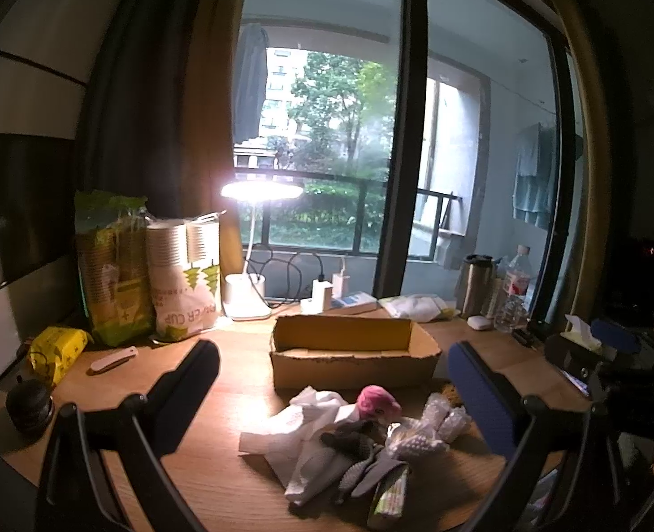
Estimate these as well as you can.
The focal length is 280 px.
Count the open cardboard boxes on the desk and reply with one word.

One

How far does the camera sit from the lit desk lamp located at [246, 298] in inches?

23.4 inches

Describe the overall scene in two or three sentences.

A wooden desk sits in front of a large window that looks through a balcony onto green trees and a building. On the desk are a glowing white lamp, packs of cups, an open cardboard box and a pile of crumpled items. Dark gripper arms reach in from both sides of the view.

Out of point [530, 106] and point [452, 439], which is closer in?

point [452, 439]

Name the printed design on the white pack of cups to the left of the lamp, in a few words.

Green trees

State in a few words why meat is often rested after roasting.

To help it retain its juices

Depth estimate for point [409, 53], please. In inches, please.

24.5 inches

